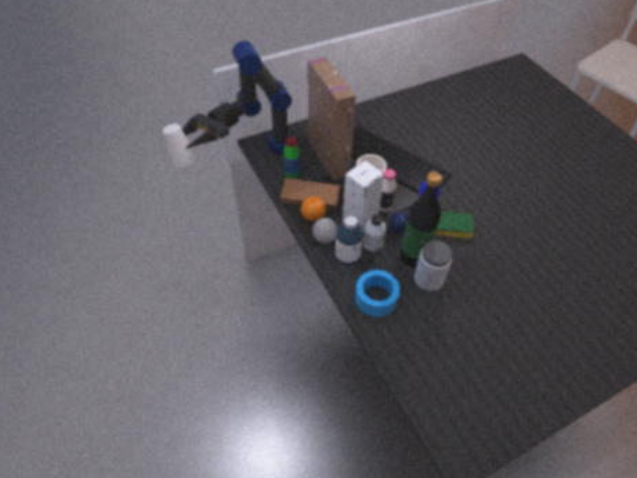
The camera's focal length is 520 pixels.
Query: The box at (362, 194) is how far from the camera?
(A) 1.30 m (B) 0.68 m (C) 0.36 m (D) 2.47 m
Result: A
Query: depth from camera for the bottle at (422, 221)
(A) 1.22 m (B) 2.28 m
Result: A
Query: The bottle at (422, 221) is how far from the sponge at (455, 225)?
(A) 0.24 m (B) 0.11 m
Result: A
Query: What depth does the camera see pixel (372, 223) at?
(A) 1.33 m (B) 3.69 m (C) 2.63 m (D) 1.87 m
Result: A
